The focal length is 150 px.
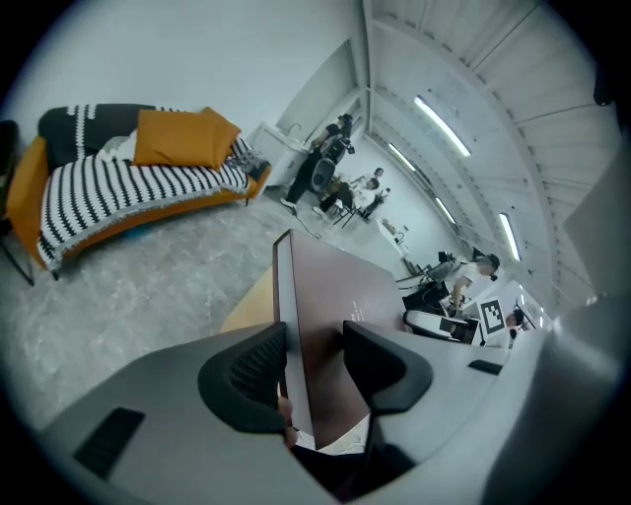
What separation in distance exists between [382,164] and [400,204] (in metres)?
1.757

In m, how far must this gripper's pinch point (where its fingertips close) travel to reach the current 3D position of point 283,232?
1.722

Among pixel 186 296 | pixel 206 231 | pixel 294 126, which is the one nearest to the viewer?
pixel 186 296

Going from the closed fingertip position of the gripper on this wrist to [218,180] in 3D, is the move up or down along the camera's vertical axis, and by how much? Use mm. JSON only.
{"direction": "up", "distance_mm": 565}

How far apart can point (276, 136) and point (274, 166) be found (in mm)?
373

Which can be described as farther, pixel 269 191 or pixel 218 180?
pixel 269 191

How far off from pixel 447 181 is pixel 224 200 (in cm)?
580.2

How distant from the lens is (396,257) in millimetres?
3143

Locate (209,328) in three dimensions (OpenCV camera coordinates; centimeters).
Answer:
(-59.1, 44.1, 68.0)

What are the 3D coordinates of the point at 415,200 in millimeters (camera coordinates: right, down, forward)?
(4027, -2000, 5152)

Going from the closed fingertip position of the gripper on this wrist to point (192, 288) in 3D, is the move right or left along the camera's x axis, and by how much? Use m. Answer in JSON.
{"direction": "left", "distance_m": 0.753}

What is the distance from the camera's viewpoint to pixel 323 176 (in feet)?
6.829

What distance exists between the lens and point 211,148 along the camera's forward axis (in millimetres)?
817

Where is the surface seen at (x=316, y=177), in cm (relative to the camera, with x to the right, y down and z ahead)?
(3.2, -108.4, 206.4)

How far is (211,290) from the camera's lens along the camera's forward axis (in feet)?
2.707

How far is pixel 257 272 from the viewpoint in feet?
3.812

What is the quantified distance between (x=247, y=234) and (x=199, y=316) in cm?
86.0

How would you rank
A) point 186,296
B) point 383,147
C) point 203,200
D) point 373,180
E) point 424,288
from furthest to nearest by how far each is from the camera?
point 383,147 → point 373,180 → point 424,288 → point 203,200 → point 186,296

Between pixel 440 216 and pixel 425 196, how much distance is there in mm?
1083

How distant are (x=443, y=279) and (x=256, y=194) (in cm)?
221.3

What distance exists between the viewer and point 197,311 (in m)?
0.694

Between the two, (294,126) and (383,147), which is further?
(383,147)

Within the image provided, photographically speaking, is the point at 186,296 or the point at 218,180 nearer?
the point at 186,296

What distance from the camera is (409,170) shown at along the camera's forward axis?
4761 mm

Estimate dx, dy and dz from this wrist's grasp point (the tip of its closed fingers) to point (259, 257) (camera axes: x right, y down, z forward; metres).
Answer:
(-0.496, 0.011, 1.169)

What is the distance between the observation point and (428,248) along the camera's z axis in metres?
5.565

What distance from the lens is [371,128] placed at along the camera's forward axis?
4557mm
